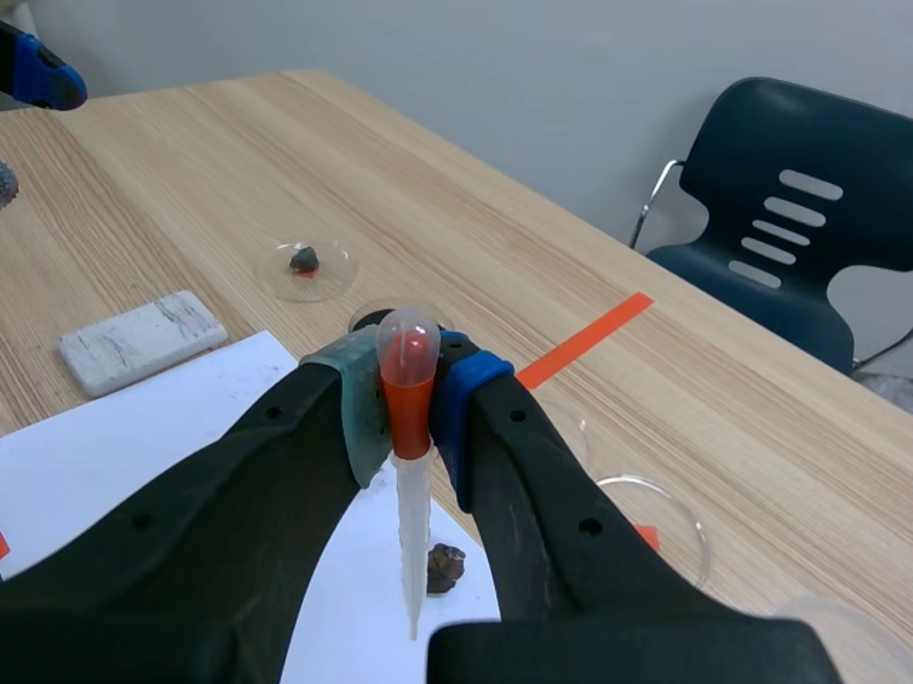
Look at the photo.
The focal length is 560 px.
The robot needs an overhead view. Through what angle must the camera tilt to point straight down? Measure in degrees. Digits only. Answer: 47
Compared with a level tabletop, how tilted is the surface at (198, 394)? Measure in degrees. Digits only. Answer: 1
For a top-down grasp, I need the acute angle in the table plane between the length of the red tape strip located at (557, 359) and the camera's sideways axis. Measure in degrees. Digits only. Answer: 44
